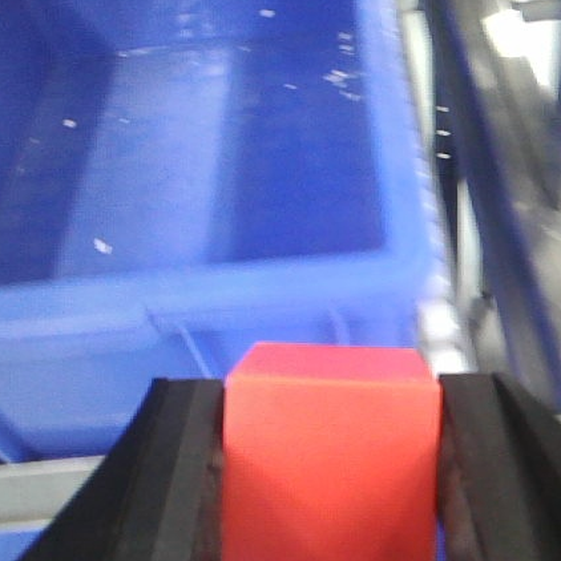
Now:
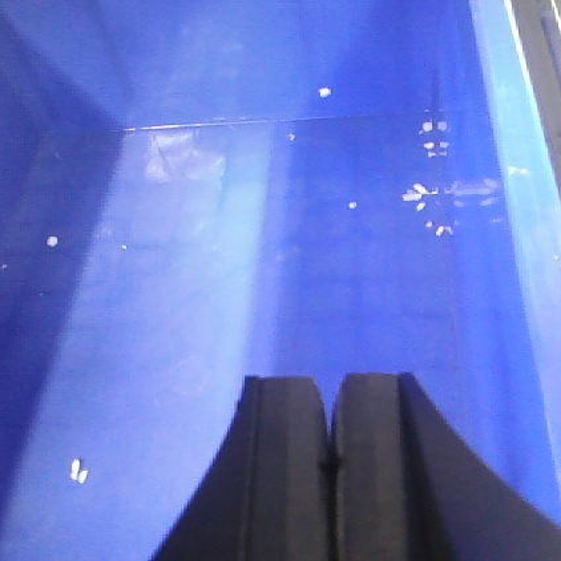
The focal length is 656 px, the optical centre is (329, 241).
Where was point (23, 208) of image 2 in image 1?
[44, 105]
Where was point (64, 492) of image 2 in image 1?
[93, 259]
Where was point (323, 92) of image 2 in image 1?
[266, 13]
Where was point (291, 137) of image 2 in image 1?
[246, 49]
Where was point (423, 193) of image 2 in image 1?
[340, 76]
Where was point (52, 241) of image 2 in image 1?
[69, 123]
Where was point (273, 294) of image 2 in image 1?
[235, 142]
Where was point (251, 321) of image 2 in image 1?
[220, 157]
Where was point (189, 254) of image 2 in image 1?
[172, 124]
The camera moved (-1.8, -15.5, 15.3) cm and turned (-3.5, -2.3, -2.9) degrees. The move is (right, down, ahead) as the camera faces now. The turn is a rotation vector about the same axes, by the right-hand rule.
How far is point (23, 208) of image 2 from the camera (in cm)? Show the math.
Match in image 1: (44, 105)
Lens distortion: small
Corrected for the turn = (44, 105) rotated by (3.5, 2.3, 2.9) degrees = (79, 52)
Shift in y = 52 - 208 = -156 px
Pixels from centre = 52 - 241 = -189 px
Depth = (focal length × move down - pixels from centre × move ahead) / shift = (656 × (-15.5) - (-189) × 15.3) / (-156) = (-10168 - (-2891.7)) / (-156) = -7276.3 / (-156) = 46.6 cm
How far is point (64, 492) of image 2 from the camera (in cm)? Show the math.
Match in image 1: (93, 259)
Lens distortion: small
Corrected for the turn = (93, 259) rotated by (3.5, 2.3, 2.9) degrees = (123, 208)
Shift in y = 208 - 492 = -284 px
Pixels from centre = 208 - 241 = -33 px
Depth = (focal length × move down - pixels from centre × move ahead) / shift = (656 × (-15.5) - (-33) × 15.3) / (-284) = (-10168 - (-504.9)) / (-284) = -9663.1 / (-284) = 34.0 cm
